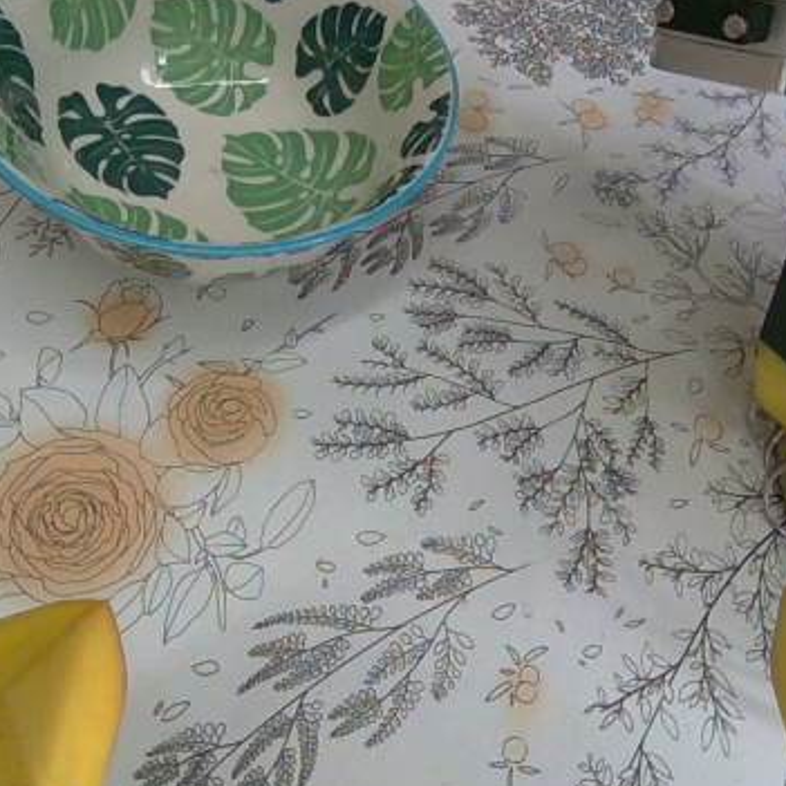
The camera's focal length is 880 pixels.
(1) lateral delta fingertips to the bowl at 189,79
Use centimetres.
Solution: 7.5 centimetres to the left
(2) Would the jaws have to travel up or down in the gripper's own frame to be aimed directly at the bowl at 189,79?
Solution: up
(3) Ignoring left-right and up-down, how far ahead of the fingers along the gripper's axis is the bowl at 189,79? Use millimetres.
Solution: about 198 millimetres
